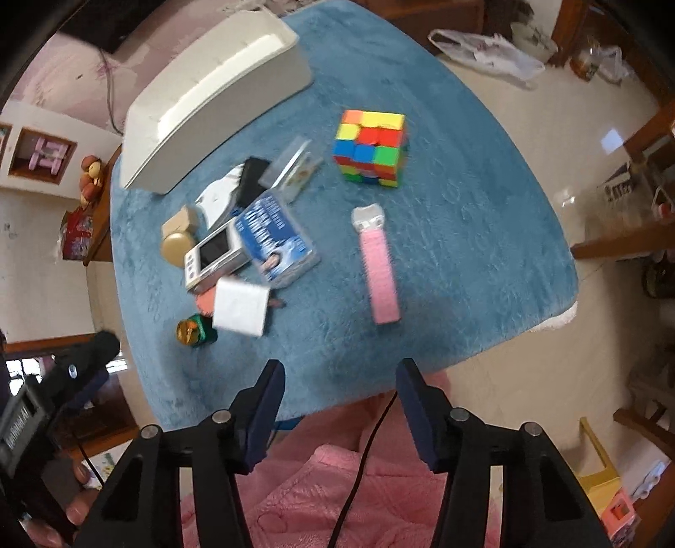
- Which is nearer to the camera, would you say: the point at [160, 318] or the point at [208, 251]? Format: JSON
- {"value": "point at [208, 251]"}
- Range to the point at [538, 167], in centimeters? Format: JSON
- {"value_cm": 70.9}
- please estimate depth for the point at [484, 175]
(in centimeters) Format: JSON
- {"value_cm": 20.7}
- Measure how much further back the point at [130, 317] is relative to the point at [254, 87]. (in centimeters) Format: JSON
- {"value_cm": 13.4}
